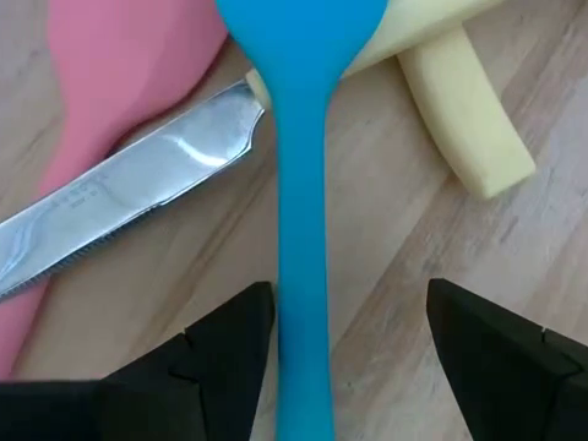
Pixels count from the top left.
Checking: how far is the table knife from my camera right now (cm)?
7.8 centimeters
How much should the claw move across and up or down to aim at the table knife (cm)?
5.2 centimeters to the left and 3.3 centimeters up
